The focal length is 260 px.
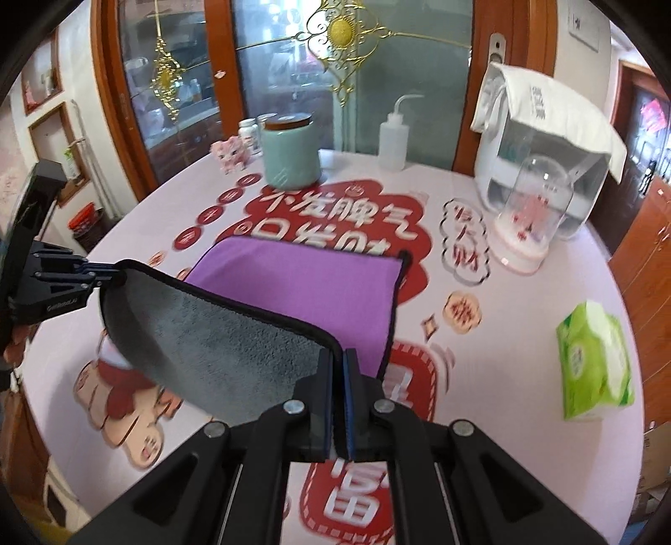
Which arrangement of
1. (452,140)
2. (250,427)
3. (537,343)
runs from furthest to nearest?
(452,140) → (537,343) → (250,427)

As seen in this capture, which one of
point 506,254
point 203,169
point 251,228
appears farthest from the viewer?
point 203,169

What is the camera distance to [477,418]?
0.20 meters

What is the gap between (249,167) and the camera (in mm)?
560

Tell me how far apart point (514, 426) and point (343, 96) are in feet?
2.38

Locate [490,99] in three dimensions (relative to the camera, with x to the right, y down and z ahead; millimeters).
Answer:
(298, -367, 326)

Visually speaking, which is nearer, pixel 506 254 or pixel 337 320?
pixel 337 320

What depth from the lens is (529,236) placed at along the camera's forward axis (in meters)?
0.30

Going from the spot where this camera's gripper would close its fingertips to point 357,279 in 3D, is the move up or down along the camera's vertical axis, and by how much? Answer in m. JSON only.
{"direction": "up", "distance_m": 0.047}

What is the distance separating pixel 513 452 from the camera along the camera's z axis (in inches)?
6.82

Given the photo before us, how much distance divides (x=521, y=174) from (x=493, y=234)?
108 millimetres

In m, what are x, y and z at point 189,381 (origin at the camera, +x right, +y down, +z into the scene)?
(-0.120, 0.075, 0.174)

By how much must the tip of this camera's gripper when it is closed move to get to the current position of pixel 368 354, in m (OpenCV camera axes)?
(0.031, 0.031, 0.123)

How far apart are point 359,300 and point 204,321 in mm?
172

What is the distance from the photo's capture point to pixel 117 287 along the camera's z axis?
19.6 centimetres

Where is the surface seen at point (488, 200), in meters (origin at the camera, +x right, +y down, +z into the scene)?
(0.291, -0.169, 0.408)

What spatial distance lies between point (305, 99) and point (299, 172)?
31.0cm

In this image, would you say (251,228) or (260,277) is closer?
(260,277)

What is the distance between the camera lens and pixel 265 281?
315 millimetres

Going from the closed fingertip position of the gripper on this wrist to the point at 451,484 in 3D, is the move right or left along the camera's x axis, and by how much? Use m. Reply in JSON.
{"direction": "right", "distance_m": 0.033}

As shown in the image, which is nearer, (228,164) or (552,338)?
(552,338)

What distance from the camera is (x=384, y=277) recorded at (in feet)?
1.01

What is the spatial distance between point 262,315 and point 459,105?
62.2 centimetres

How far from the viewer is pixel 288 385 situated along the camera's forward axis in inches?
6.04

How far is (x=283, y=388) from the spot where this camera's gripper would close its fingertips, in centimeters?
5.2

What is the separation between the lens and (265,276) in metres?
0.32

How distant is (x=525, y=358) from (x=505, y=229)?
0.19 m
